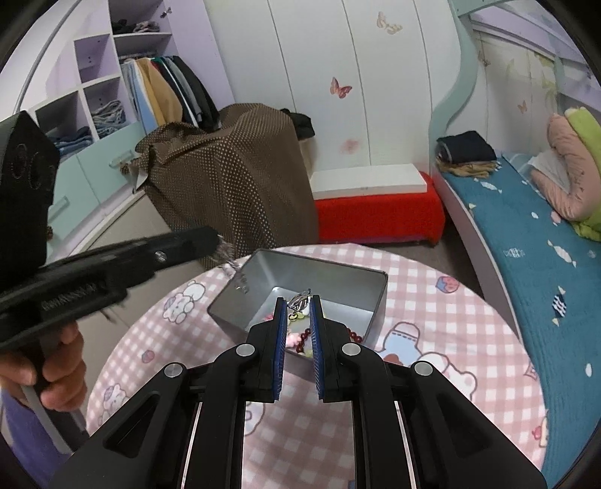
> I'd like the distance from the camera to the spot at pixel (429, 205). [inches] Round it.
41 inches
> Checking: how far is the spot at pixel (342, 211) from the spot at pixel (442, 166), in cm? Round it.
62 centimeters
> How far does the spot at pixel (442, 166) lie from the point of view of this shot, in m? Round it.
1.01 meters
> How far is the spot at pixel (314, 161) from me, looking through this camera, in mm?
1386 millimeters
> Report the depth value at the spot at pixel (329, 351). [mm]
79 millimeters
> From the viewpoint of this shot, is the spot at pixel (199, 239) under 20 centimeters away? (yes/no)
Yes
